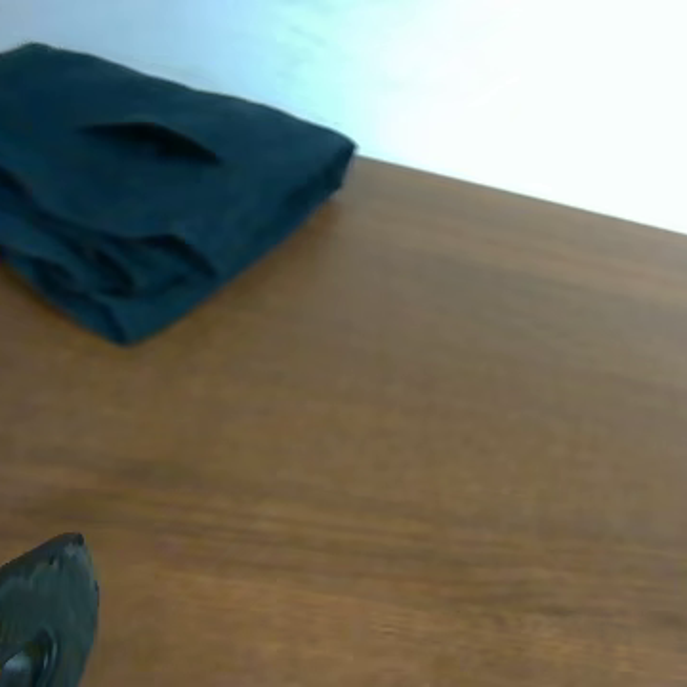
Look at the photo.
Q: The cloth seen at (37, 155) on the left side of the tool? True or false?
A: true
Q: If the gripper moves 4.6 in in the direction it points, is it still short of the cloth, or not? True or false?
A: true
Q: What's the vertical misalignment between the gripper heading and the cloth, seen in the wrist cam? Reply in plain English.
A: That's 0.6 in up, gripper frame.
